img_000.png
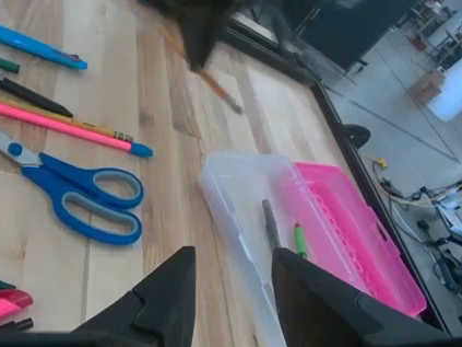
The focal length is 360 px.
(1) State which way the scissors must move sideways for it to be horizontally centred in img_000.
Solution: right
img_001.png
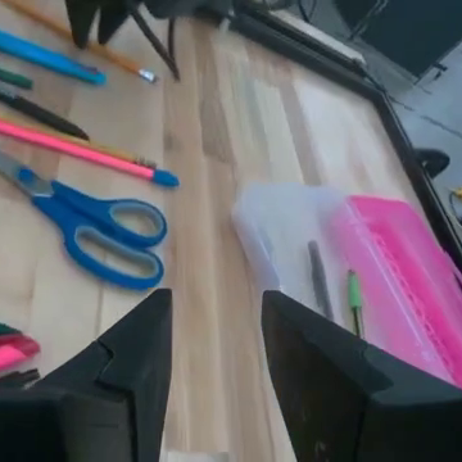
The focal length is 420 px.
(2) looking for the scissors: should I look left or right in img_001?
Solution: left
